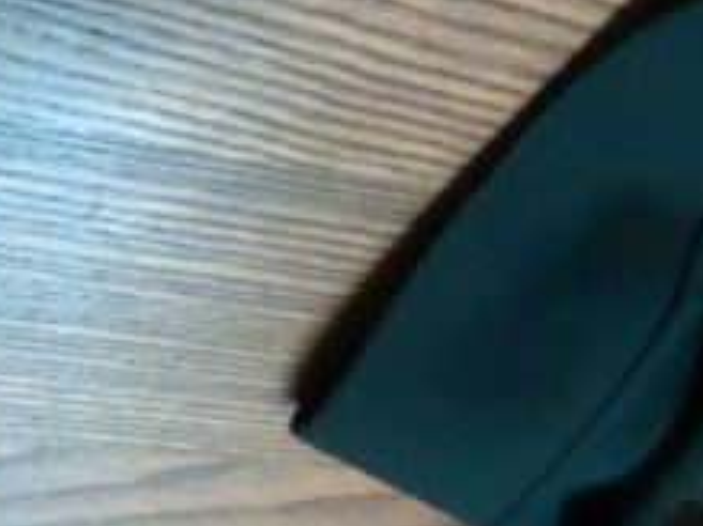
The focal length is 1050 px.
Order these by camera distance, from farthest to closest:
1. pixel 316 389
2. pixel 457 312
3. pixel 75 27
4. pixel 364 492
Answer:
1. pixel 364 492
2. pixel 316 389
3. pixel 457 312
4. pixel 75 27

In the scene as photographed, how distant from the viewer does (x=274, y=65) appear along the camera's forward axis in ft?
0.622

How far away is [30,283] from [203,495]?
9.1 centimetres

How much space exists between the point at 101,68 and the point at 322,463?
13.7cm

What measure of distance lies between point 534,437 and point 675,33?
96 mm

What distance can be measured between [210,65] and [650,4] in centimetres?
8.4

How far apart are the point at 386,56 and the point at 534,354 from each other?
79mm

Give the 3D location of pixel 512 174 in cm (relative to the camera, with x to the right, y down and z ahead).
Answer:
(3.1, -1.8, 21.8)

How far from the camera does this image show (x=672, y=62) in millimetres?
205

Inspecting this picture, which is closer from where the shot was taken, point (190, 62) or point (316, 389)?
point (190, 62)

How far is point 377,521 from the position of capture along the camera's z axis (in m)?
0.307

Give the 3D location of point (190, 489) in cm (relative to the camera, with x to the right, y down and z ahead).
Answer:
(-4.2, 5.8, 27.3)

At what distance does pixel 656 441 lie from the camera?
259 millimetres

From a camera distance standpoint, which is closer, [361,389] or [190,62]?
[190,62]

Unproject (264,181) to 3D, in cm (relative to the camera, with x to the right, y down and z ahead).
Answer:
(-1.8, -1.6, 20.8)

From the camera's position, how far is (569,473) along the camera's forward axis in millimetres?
258

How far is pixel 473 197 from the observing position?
0.221m

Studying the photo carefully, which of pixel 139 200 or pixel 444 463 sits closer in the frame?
pixel 139 200

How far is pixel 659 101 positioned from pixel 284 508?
0.147 metres

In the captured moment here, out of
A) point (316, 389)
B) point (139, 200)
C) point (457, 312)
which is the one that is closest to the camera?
point (139, 200)

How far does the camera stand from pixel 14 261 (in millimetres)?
204

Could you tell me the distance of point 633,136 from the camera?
0.218 meters

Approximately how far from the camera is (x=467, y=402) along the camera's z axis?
242mm
